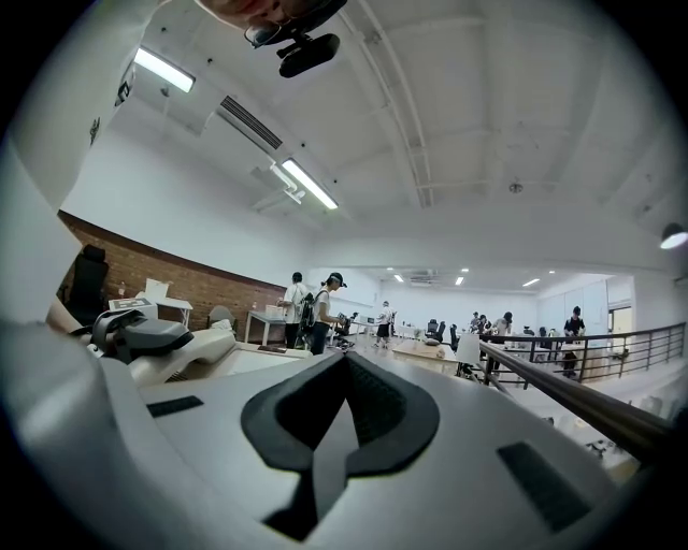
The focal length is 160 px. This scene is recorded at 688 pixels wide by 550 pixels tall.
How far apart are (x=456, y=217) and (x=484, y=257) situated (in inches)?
36.11

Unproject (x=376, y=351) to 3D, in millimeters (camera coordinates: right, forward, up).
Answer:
(948, 4650, -2410)

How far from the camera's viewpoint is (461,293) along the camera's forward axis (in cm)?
552.6

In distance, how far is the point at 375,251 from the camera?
3424 mm

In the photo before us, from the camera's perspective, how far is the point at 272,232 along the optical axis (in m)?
3.426

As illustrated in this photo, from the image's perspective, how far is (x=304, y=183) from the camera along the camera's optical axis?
223.9 centimetres

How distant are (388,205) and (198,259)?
3910 millimetres

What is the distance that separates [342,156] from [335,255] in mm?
2212

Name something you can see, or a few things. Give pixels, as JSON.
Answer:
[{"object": "telephone", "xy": [188, 349]}]

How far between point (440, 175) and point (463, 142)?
2.362ft

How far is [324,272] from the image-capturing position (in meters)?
4.859

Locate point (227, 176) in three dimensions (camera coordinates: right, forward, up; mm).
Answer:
(-2317, 2466, 1898)

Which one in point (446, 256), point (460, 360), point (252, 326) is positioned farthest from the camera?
point (252, 326)

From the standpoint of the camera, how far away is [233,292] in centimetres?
282.8

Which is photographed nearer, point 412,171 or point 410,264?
point 412,171

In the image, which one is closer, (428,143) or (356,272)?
(428,143)

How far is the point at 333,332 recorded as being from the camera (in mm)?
5069

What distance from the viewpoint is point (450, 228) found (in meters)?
2.707
